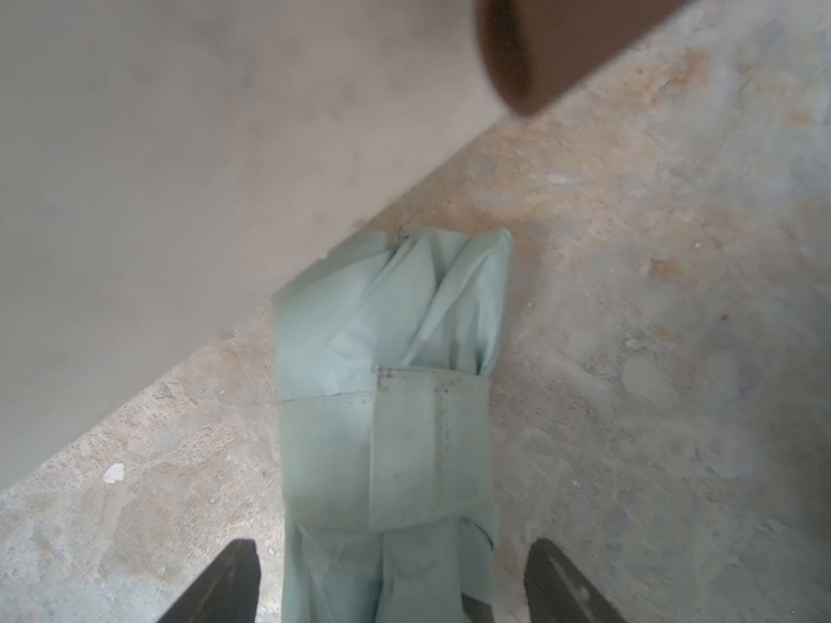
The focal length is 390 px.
What's the offset between my fingertips and the mint-green umbrella @ x=387, y=319, per axis of my own frame? I need it in cm. Roughly is fine. Answer in JSON. Positive means left and down and forward. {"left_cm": 0, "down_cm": -5, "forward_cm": 2}
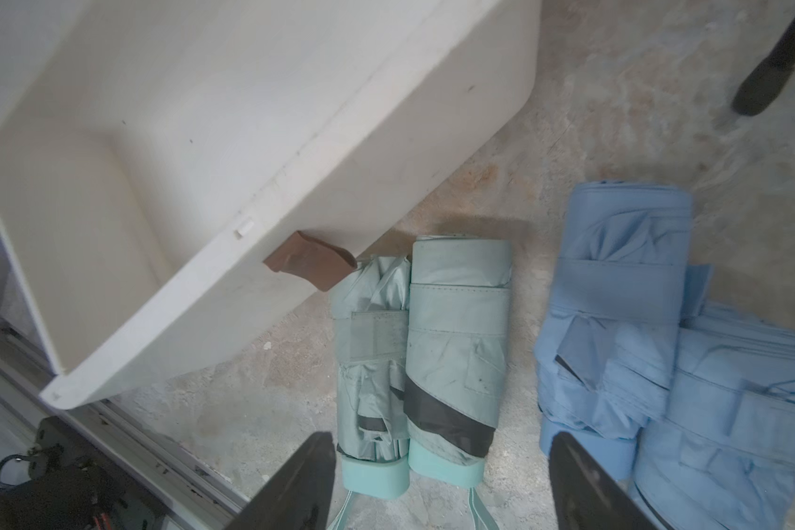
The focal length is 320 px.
What's the offset between my fingertips and the brown handle @ x=309, y=258, per axis of my own frame? I need it in cm. Roughly is fine. Answer in JSON. Use signs: + is left and down and forward. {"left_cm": 6, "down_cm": -3, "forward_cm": 6}
